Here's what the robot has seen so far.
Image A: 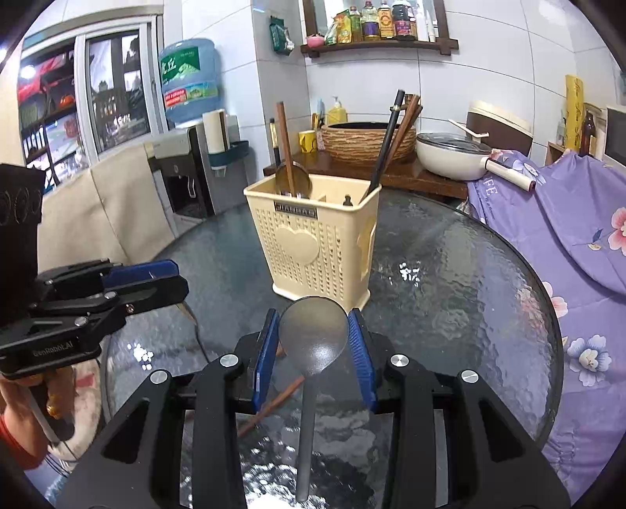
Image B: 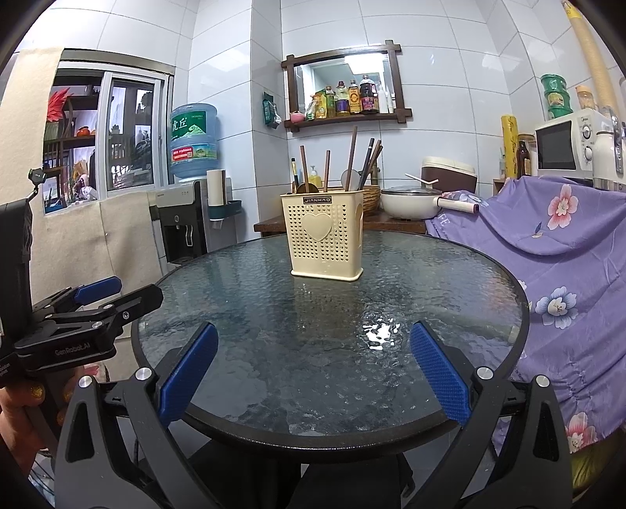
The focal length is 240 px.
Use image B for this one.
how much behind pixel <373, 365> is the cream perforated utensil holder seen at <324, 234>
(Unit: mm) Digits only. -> 199
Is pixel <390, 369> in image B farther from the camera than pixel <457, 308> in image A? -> Nope
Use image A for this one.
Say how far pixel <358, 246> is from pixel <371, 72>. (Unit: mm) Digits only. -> 1124
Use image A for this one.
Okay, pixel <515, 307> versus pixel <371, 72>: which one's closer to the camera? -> pixel <515, 307>
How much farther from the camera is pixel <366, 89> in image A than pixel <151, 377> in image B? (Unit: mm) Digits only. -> 905
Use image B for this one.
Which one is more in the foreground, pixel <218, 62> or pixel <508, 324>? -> pixel <508, 324>
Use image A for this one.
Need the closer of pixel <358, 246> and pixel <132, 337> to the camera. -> pixel <358, 246>
